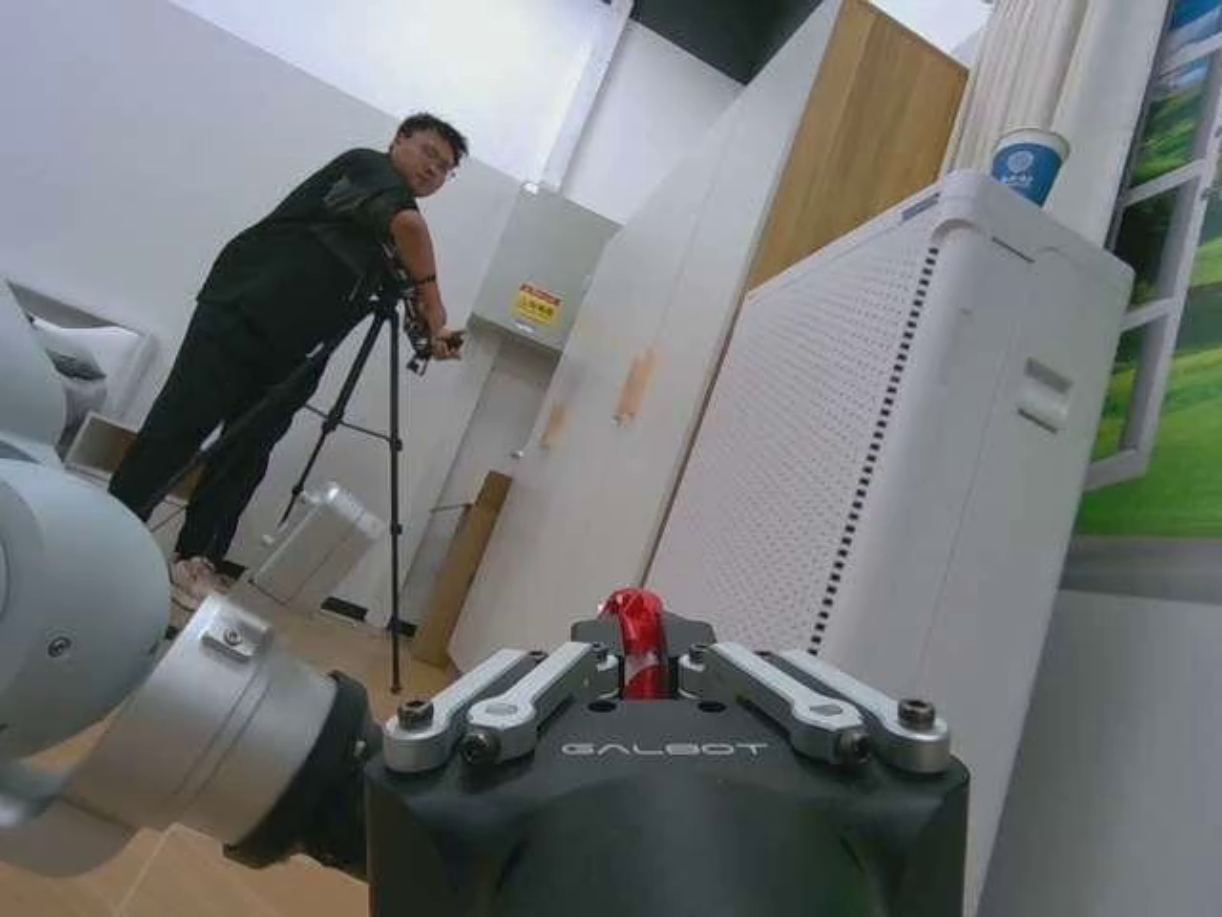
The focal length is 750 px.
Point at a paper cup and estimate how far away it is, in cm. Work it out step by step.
Pixel: (1030, 165)
Endpoints: (997, 145), (1057, 174)
Size in pixels = sqrt((1057 - 997)^2 + (174 - 145)^2) = 67 px
Physical size ≈ 8.2 cm
Depth = focal length * physical size / size in pixels = 750 * 8.2 / 67 = 91.8 cm
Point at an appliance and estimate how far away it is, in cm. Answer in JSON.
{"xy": [898, 423], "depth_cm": 81.5}
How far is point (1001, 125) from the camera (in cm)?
140.6
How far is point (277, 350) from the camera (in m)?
2.27
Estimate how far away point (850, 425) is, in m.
0.87
